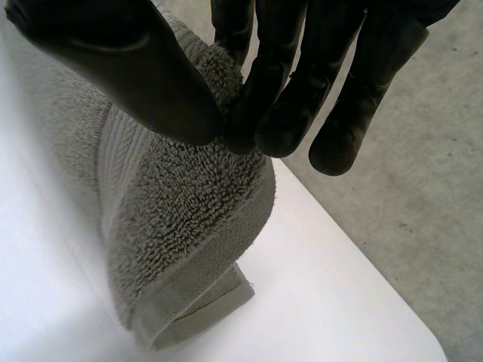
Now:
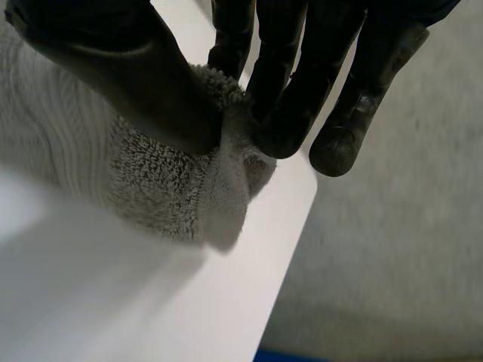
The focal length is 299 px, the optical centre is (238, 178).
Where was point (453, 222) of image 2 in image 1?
out of view
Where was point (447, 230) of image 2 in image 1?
out of view
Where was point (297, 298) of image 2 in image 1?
out of view
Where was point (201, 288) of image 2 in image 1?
out of view
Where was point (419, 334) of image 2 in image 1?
out of view
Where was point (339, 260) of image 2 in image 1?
out of view
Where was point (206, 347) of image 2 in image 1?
out of view
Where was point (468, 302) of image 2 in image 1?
out of view
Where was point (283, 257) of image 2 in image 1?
out of view
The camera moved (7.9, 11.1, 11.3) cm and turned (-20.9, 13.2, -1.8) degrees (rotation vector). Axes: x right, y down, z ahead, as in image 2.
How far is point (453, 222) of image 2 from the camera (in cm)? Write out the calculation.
Same point in image 1: out of view, so can't triangulate
Depth: about 60.0 cm
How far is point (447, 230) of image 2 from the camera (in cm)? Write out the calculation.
Same point in image 1: out of view, so can't triangulate
Depth: about 61.2 cm
